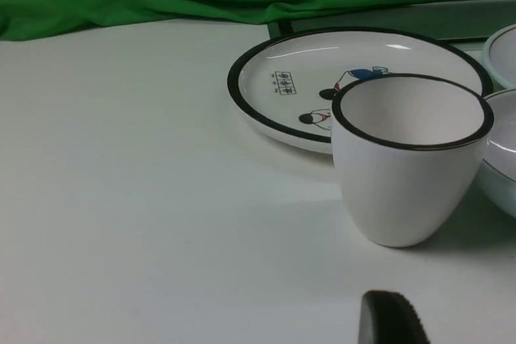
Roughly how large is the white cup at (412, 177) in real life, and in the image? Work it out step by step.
Actual size ≈ 9.0 cm
Opposite edges: (412, 74), (412, 244)
Apparent size = 244 − 74 = 170 px
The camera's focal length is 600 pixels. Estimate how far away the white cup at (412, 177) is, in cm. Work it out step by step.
Depth = focal length × actual size / apparent size = 600 × 9.0 / 170 = 31.8 cm
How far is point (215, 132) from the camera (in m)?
0.426
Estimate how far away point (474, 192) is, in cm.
35.9
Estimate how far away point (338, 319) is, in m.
0.285
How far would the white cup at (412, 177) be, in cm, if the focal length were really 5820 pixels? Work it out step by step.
Depth = focal length × actual size / apparent size = 5820 × 9.0 / 170 = 308.1 cm
